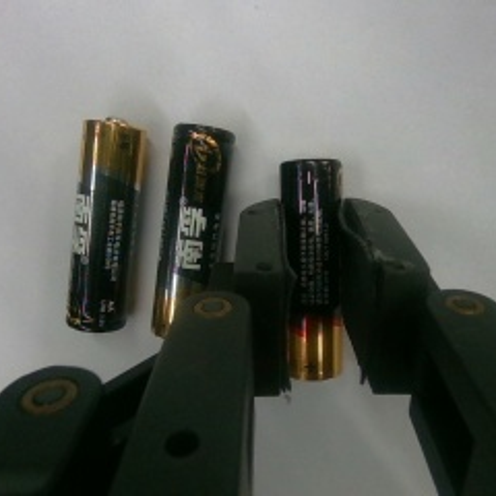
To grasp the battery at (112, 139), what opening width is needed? around 14 millimetres
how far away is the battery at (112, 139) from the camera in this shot around 101 millimetres
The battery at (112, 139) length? around 49 millimetres
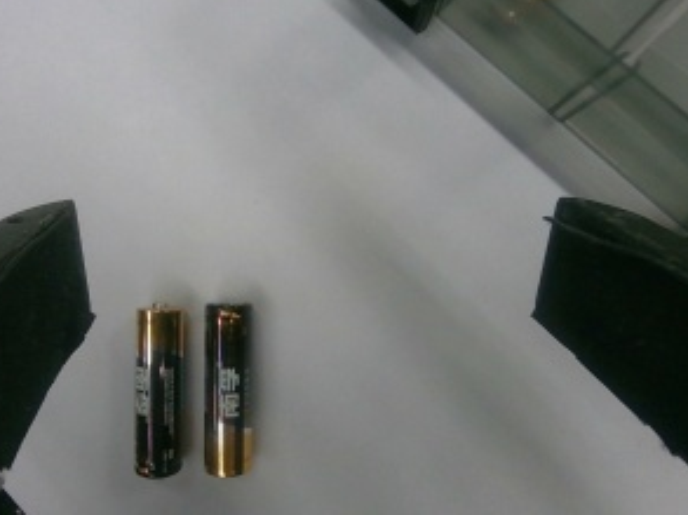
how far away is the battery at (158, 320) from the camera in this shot around 149 millimetres
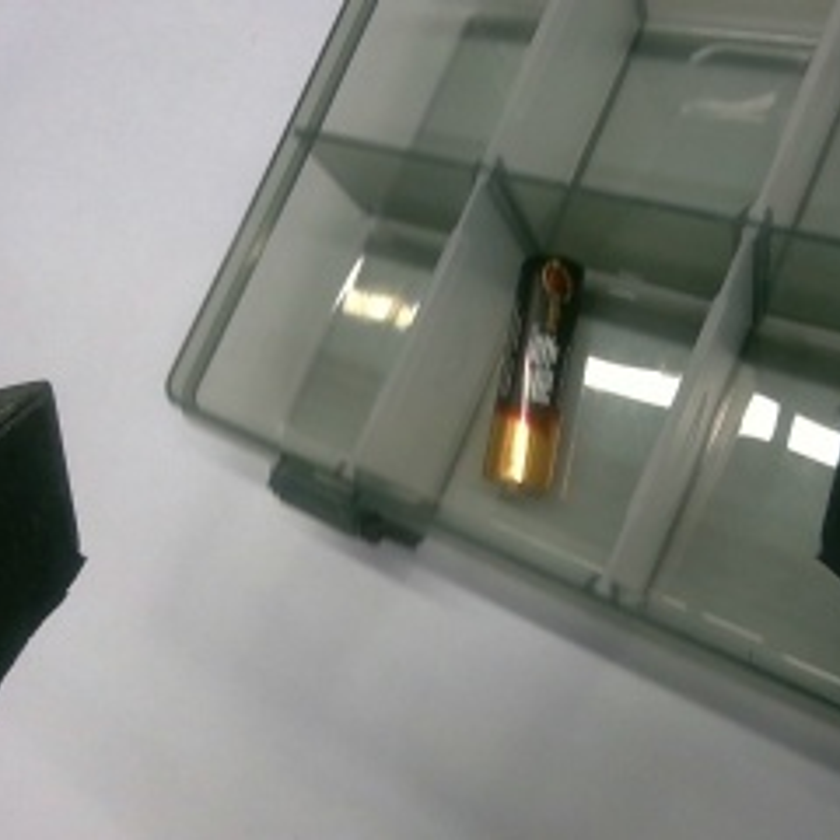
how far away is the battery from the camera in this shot around 164 millimetres
